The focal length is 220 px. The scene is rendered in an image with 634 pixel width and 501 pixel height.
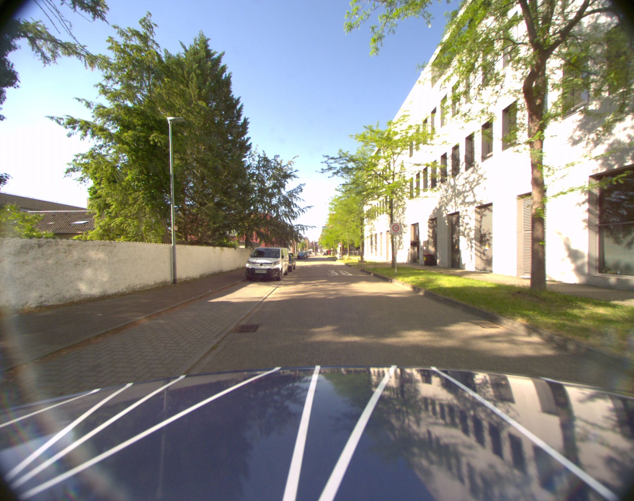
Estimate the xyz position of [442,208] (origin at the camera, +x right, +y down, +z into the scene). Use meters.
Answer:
(10.26, -3.44, 18.36)

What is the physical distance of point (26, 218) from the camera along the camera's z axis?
23.7 feet

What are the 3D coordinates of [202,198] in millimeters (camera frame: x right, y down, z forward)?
(-7044, -3161, 13960)

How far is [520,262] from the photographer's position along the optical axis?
37.8 ft

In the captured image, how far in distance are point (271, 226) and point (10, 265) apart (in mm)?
17089

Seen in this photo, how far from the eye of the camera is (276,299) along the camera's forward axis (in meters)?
8.16

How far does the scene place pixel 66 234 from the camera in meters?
20.1

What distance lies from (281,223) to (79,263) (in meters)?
16.6

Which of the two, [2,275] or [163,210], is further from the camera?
[163,210]

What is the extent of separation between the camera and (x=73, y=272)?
20.1 feet

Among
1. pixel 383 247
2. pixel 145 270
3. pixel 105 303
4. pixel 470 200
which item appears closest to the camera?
pixel 105 303

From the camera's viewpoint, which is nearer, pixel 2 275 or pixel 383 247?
pixel 2 275

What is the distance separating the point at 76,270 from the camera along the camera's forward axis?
20.3ft

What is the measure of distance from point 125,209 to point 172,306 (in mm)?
9332

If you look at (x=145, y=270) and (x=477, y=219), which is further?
(x=477, y=219)

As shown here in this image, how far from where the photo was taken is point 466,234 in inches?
606

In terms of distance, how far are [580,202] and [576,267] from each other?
2.58 metres

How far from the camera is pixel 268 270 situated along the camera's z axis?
11.7 m

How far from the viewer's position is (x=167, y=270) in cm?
957

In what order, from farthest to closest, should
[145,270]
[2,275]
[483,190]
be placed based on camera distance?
[483,190] → [145,270] → [2,275]

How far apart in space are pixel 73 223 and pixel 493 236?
117 feet

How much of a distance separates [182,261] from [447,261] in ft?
59.2

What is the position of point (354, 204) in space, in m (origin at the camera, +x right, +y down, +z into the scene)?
(4.61, -5.57, 27.30)
